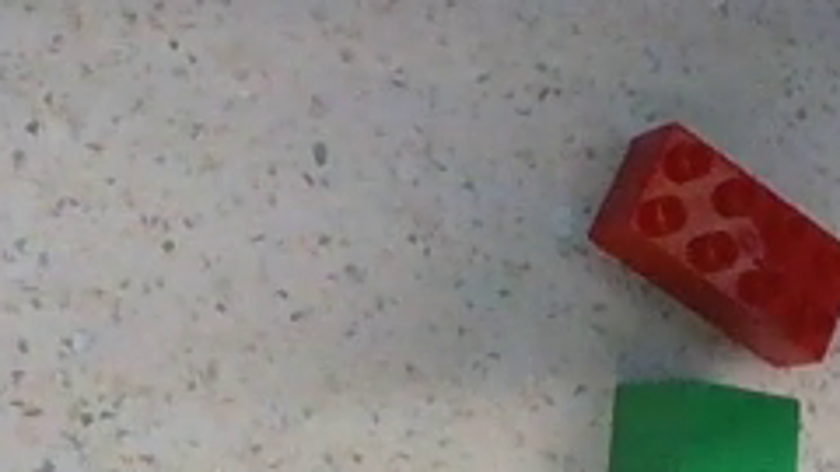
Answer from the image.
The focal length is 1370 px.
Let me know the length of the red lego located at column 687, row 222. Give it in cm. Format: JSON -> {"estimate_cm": 6.5}
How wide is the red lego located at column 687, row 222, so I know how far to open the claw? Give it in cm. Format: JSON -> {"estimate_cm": 3.5}
